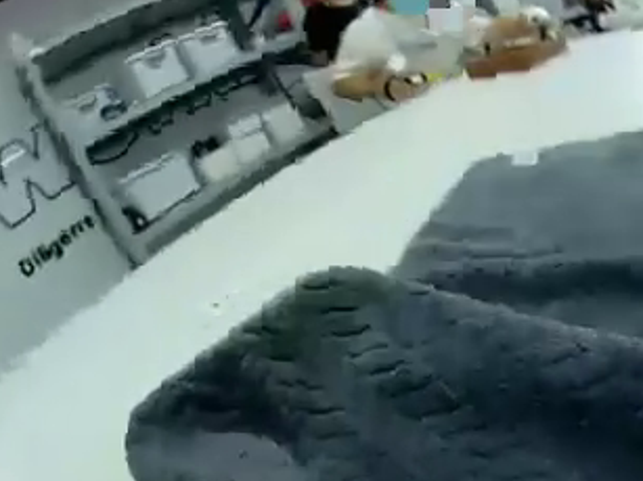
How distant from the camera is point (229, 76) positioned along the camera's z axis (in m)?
2.913

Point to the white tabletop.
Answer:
(220,270)

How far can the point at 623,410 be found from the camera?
0.439ft

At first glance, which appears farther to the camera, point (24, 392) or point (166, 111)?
point (166, 111)

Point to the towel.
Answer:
[577,375]

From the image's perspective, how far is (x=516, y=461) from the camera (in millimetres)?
153

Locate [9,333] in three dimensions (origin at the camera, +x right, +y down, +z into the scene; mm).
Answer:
(-1778, 457, 2046)

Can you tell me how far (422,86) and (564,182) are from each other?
1.234 metres

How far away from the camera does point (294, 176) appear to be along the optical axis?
104.1 cm

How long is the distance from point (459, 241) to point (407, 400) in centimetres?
17.8

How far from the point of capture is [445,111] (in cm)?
97.2

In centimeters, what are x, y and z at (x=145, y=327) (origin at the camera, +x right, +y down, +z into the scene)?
(-24.0, 11.4, 56.6)

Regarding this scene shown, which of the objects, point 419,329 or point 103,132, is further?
point 103,132

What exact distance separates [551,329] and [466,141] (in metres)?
0.526

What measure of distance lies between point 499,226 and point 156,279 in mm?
648

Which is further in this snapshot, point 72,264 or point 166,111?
point 166,111

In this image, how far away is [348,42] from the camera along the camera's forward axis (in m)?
1.613

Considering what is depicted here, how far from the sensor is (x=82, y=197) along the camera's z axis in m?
2.368

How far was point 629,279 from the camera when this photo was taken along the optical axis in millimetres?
205
